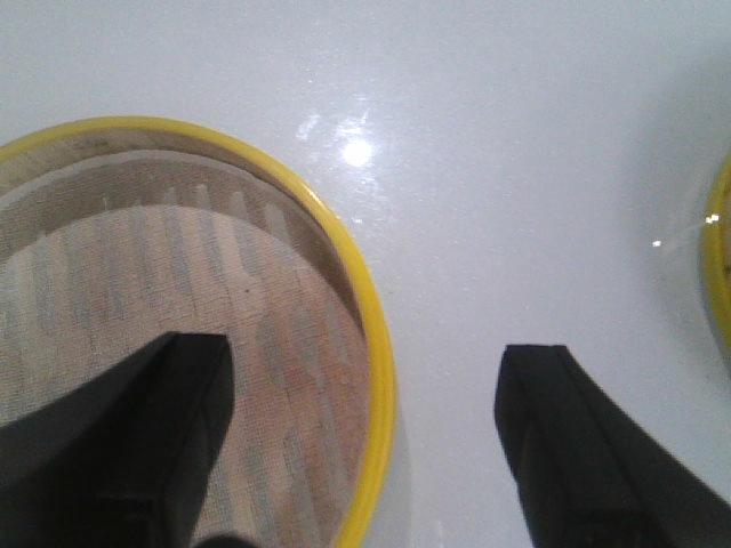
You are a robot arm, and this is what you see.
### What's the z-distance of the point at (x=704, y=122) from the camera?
29.1 cm

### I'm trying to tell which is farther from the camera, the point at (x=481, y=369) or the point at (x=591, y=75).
the point at (x=591, y=75)

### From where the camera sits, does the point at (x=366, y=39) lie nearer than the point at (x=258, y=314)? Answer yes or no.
no

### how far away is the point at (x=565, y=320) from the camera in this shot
26.4 cm

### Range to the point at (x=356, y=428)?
24.0 cm

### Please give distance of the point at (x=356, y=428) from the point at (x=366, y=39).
21.4 cm

